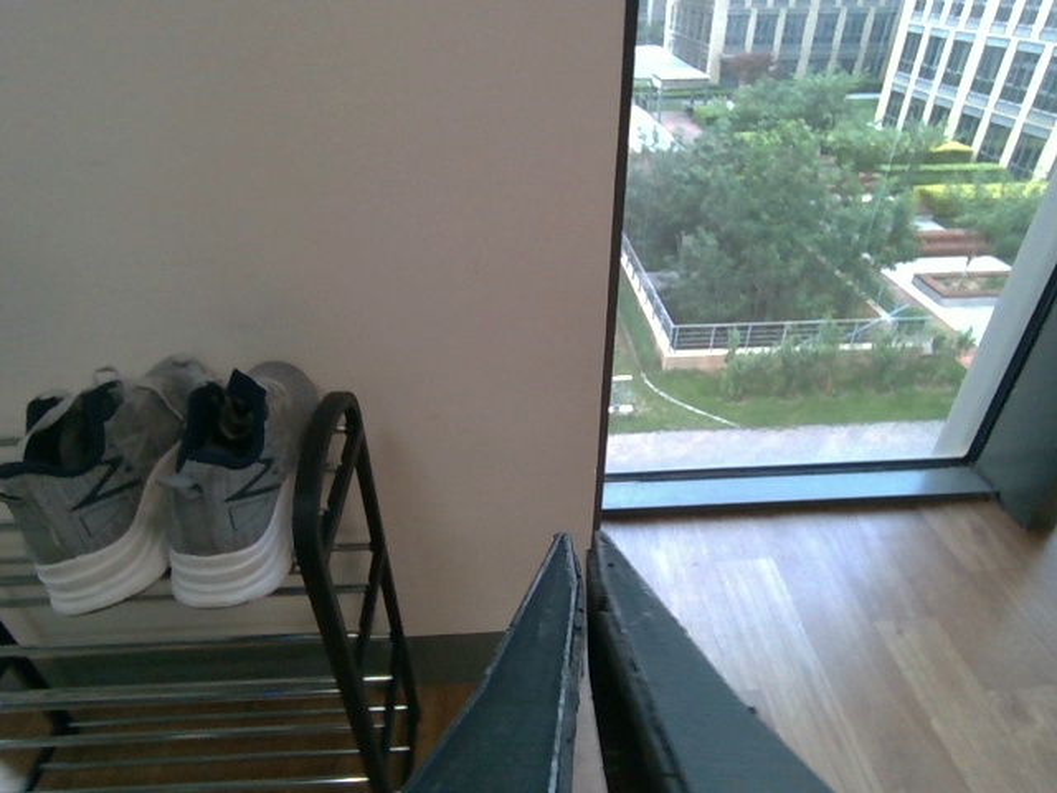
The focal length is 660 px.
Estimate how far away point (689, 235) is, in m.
0.97
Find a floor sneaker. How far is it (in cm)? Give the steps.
Pixel: (93, 446)
Endpoints: (61, 611), (116, 373)
Apparent span = √((116 − 61)² + (611 − 373)²) = 244 px
Actual span ≈ 17.1 cm
Distance = focal length × actual span / apparent span = 660 × 17.1 / 244 = 46.3 cm
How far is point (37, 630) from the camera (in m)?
0.72
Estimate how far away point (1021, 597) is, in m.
1.13
